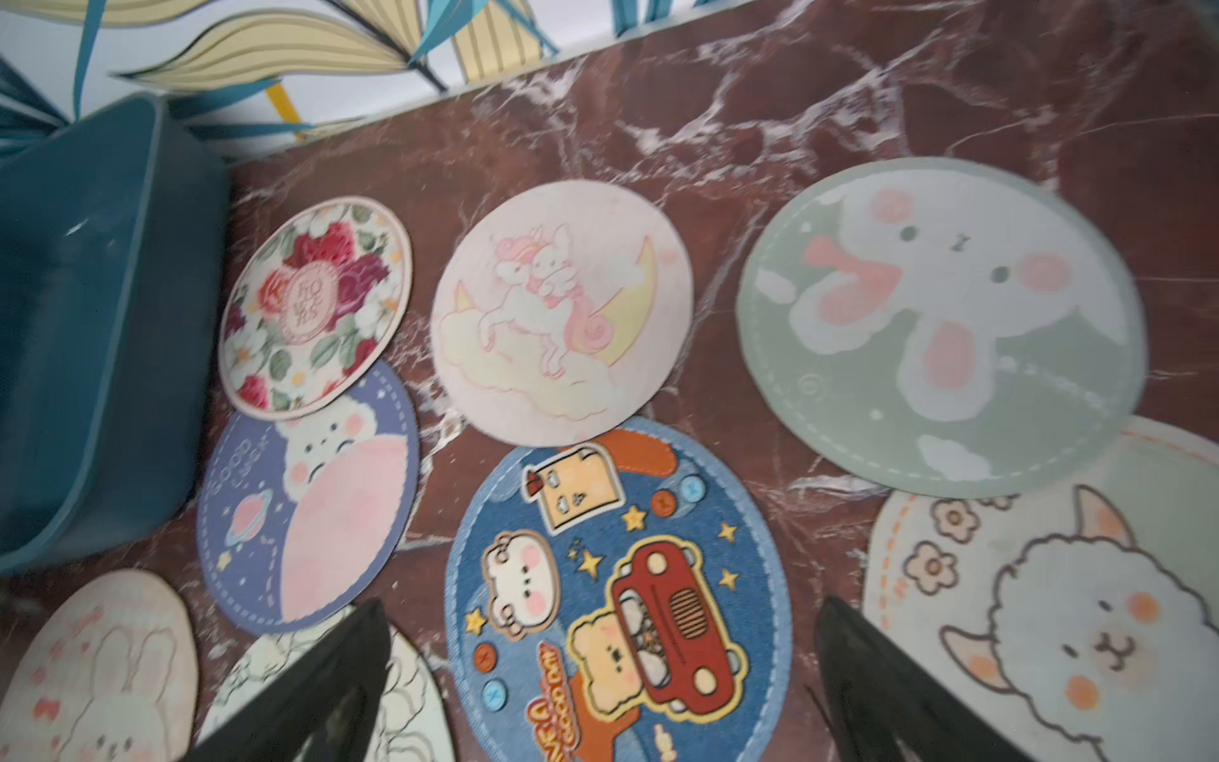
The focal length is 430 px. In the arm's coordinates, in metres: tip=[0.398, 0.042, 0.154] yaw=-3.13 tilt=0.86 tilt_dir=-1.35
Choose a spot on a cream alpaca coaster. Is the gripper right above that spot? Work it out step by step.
Cream alpaca coaster: at (1056, 594)
Where the gripper would land: (663, 582)
Gap right in the image ≈ 0.165 m
Gap up in the image ≈ -0.001 m
Image right, in the arm's axes = (cos(yaw), sin(yaw)) = (cos(-3.13), sin(-3.13)) = (-1.000, -0.012)
Image up, in the arm's axes = (-sin(yaw), cos(yaw)) = (0.012, -1.000)
Move = gap right * image right + gap up * image up = 0.165 * (-1.000, -0.012) + (-0.001) * (0.012, -1.000) = (-0.165, -0.001) m
Target = tip + move = (0.398, 0.042) + (-0.165, -0.001) = (0.233, 0.041) m
Distance to move = sqrt((-0.165)^2 + (-0.001)^2) = 0.165 m
Lined up (within 0.02 m)? 0.165 >= 0.02, so no
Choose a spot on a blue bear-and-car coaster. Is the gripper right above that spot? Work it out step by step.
Blue bear-and-car coaster: at (619, 594)
Where the gripper would land: (663, 582)
Gap right in the image ≈ -0.023 m
Gap up in the image ≈ -0.006 m
Image right, in the arm's axes = (cos(yaw), sin(yaw)) = (cos(-3.13), sin(-3.13)) = (-1.000, -0.012)
Image up, in the arm's axes = (-sin(yaw), cos(yaw)) = (0.012, -1.000)
Move = gap right * image right + gap up * image up = -0.023 * (-1.000, -0.012) + (-0.006) * (0.012, -1.000) = (0.023, 0.006) m
Target = tip + move = (0.398, 0.042) + (0.023, 0.006) = (0.421, 0.048) m
Distance to move = sqrt(0.023^2 + 0.006^2) = 0.024 m
Lined up (within 0.02 m)? 0.024 >= 0.02, so no
